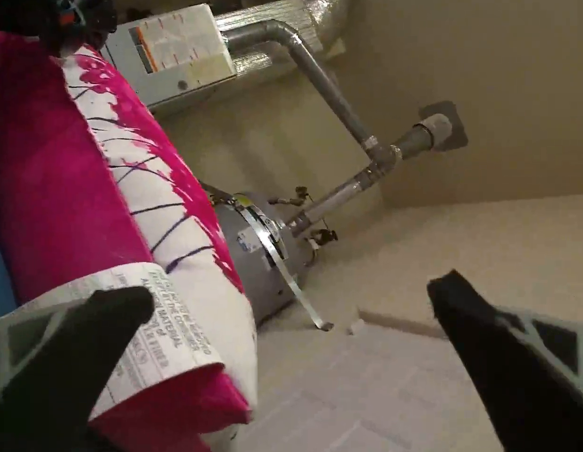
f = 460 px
**So how far away from us is the spot at column 482, row 40 in this picture, in m? No need to be exact. Answer in JSON.**
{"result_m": 2.2}

**Is the spot at column 570, row 206 set back farther from the camera than the spot at column 367, row 115? Answer in JSON.**
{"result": false}

**Give me the range from the camera to the spot at column 280, row 356. Measure in m. No need to be exact. Answer in JSON.**
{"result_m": 2.0}

**Quick sanity check: the spot at column 333, row 445 more than 3 meters out from the camera? Answer in JSON.**
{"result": false}

**Depth to the spot at column 297, row 365, please. Measure in m. No need to be exact. Answer in JSON.**
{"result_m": 1.9}

**What's the camera's distance to the spot at column 433, row 236, in m? No need to be exact. Answer in JSON.**
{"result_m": 2.5}

**how far is the spot at column 333, row 445 from the spot at column 482, row 40 in real life
Measure in m. No need to be exact. Answer in JSON.**
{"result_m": 2.0}

